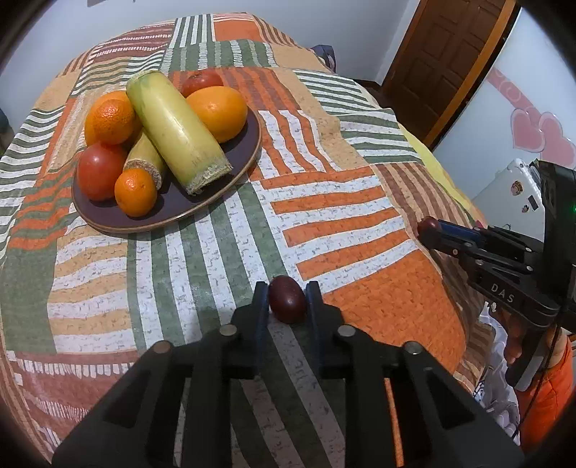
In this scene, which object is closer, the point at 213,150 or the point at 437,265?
the point at 213,150

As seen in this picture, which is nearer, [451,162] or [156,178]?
[156,178]

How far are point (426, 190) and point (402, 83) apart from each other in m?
2.035

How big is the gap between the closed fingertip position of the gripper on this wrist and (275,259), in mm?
22

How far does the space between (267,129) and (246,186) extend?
8.2cm

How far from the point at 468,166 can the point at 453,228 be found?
44.60 inches

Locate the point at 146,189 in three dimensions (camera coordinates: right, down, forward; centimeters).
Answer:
(-9.5, -2.8, 12.4)

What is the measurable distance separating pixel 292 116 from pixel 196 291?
20.2 cm

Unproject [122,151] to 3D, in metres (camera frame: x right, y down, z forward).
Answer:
(-0.129, -0.063, 0.127)

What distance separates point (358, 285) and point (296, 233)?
56mm

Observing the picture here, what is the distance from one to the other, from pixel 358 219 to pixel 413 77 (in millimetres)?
2073

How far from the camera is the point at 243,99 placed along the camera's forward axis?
0.169 m

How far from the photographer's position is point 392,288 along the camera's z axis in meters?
0.141

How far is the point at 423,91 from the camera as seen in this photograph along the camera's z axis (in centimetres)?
135.4

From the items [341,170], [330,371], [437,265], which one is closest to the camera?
[330,371]

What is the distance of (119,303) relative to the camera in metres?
0.103

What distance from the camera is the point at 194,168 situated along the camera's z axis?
5.00 inches

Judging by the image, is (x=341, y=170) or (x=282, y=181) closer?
(x=282, y=181)

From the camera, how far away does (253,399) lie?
8.5cm

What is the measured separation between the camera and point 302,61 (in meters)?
0.368

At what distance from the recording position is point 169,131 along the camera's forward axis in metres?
0.120

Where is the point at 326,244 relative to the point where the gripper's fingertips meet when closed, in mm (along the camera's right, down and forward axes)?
(26, -26, 22)

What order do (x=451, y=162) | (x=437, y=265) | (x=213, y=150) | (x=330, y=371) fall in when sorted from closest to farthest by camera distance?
(x=330, y=371) → (x=213, y=150) → (x=437, y=265) → (x=451, y=162)

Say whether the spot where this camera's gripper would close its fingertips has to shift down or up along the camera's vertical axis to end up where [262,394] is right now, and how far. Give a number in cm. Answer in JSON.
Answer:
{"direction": "down", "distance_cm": 4.5}

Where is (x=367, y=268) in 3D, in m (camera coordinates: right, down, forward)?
(0.056, 0.026, 0.151)

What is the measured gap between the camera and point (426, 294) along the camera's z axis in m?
0.139

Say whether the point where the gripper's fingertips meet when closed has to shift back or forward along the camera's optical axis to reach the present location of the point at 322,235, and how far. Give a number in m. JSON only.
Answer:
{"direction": "forward", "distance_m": 0.025}
